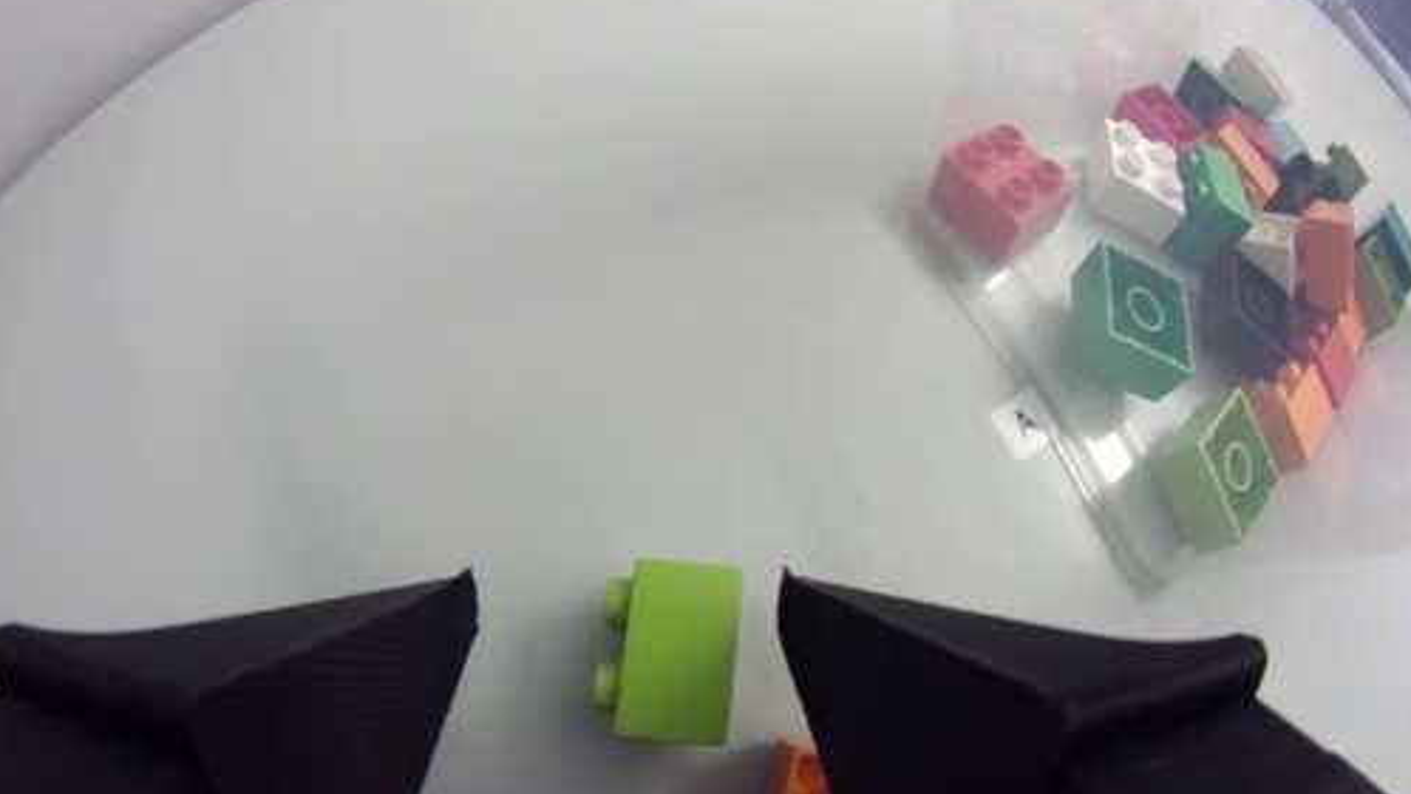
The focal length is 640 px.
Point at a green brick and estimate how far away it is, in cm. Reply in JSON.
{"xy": [1134, 338], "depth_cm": 12.7}
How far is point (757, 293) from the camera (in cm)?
16.1
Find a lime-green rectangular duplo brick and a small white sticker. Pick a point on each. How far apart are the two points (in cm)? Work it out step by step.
Lime-green rectangular duplo brick: pixel (672, 608), depth ~ 10.5 cm
Small white sticker: pixel (1021, 418), depth ~ 14.4 cm
Gap across the image ~ 10.0 cm
Depth gap = 14.4 - 10.5 = 3.9 cm
Distance = sqrt(gap across the image**2 + depth gap**2) = sqrt(10.0**2 + 3.9**2) = 10.7 cm
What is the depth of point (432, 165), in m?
0.19
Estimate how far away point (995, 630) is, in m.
0.06
